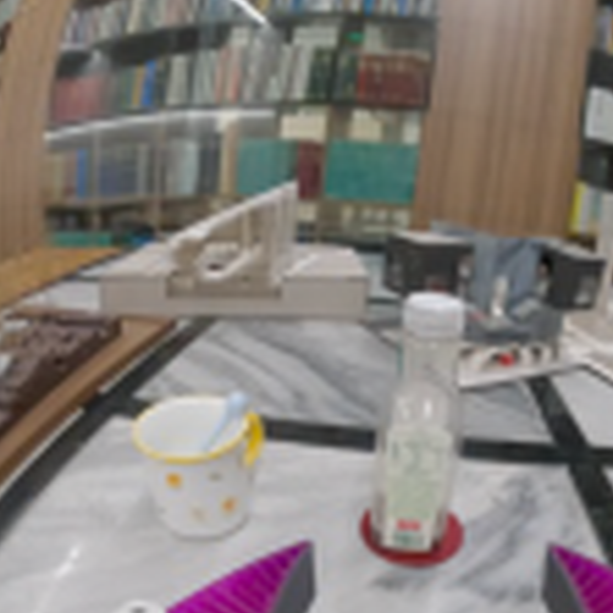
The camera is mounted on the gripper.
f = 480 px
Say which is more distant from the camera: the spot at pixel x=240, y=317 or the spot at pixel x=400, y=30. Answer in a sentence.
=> I'd go with the spot at pixel x=400, y=30.
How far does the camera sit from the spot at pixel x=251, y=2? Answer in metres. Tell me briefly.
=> Roughly 2.14 meters.
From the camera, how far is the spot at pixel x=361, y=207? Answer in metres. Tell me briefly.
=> Around 2.34 meters.
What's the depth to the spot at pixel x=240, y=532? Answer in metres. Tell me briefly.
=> 0.38 meters.
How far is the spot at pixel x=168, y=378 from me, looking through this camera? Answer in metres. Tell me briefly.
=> 0.67 meters.
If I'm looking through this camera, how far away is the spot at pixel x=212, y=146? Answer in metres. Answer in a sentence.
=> The depth is 2.39 meters.
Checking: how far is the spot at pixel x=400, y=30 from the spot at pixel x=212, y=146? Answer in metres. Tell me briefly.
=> Looks like 1.10 meters.
